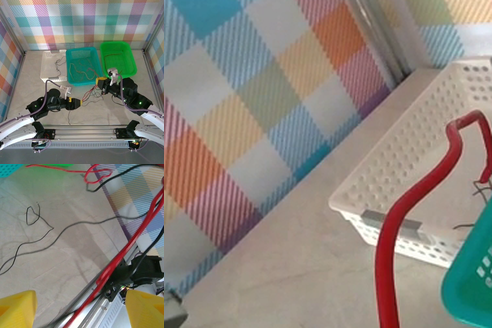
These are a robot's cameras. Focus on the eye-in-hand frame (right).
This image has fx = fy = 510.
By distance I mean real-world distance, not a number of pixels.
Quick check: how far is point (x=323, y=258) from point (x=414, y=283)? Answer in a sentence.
Going straight from point (x=323, y=258) to point (x=414, y=283) covers 14.8 cm.
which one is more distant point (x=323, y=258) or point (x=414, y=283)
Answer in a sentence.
Of point (x=323, y=258) and point (x=414, y=283), the camera is farther from point (x=323, y=258).
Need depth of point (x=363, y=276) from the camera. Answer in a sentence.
The estimated depth of point (x=363, y=276) from the camera is 59.1 cm.
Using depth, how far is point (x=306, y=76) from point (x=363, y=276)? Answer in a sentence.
The real-world distance between point (x=306, y=76) and point (x=363, y=276) is approximately 40.9 cm.
